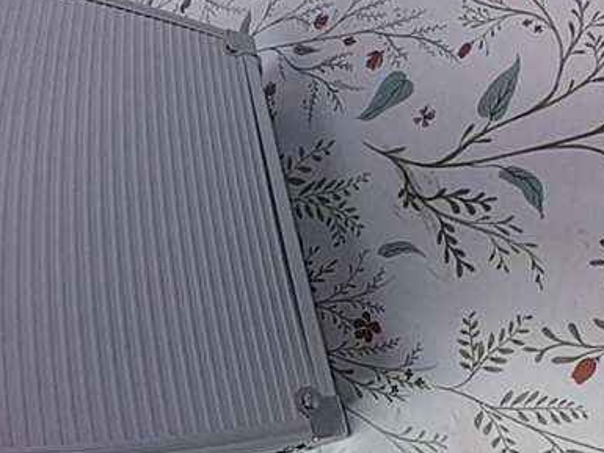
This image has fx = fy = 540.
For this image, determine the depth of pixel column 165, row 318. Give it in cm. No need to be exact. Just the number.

17

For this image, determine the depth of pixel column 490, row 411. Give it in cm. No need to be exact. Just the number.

19

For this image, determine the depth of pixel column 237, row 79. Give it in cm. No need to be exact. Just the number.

25

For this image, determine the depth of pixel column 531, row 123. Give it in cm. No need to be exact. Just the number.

21

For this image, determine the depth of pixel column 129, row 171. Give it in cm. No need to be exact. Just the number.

19

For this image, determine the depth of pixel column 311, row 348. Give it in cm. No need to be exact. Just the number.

20

